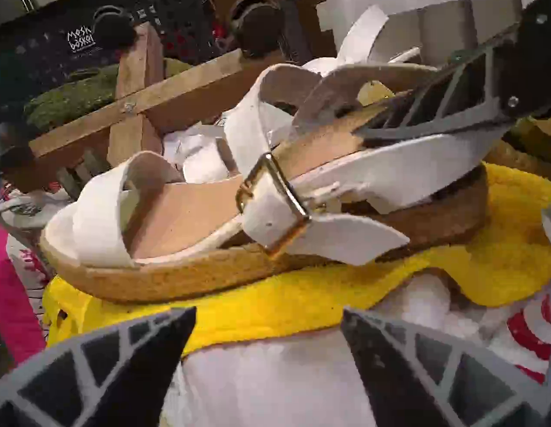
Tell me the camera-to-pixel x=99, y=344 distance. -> 3.6 inches
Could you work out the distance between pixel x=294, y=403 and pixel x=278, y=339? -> 1.2 inches
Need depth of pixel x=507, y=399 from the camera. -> 2.9 inches
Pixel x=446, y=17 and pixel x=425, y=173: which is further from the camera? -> Pixel x=446, y=17
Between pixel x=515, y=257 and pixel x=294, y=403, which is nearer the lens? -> Pixel x=294, y=403
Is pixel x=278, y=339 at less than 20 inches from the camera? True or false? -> True
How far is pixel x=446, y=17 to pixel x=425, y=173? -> 47.2 inches
